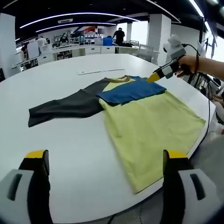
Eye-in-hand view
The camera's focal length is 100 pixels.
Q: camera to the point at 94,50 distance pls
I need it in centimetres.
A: 205 centimetres.
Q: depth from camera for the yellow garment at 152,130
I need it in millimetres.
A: 236 millimetres.
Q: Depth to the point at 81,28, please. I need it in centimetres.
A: 438 centimetres.
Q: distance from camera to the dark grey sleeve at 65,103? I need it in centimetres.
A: 29 centimetres.
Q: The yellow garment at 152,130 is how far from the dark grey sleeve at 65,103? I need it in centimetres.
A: 27 centimetres.
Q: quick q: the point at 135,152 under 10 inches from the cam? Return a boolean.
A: True
